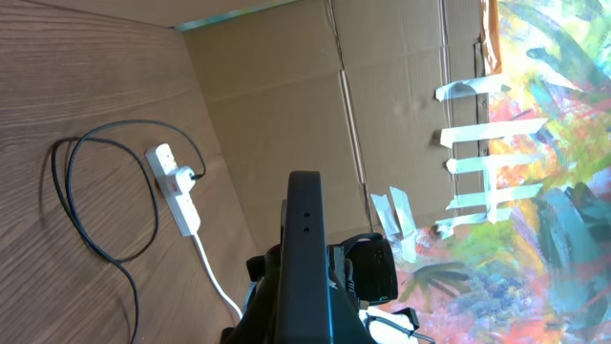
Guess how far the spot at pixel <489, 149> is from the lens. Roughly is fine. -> 100cm
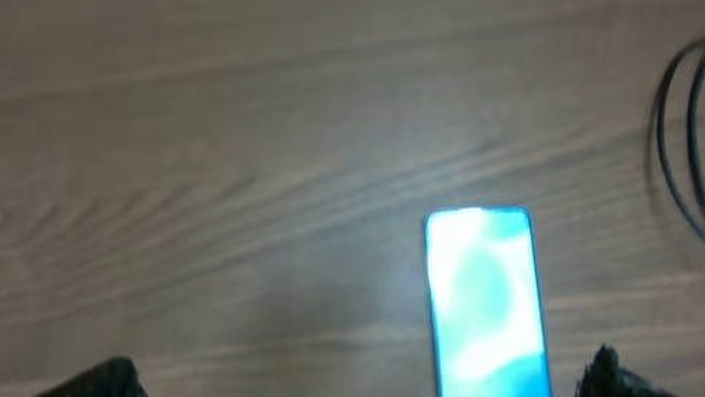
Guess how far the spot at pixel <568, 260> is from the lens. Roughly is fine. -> 33cm
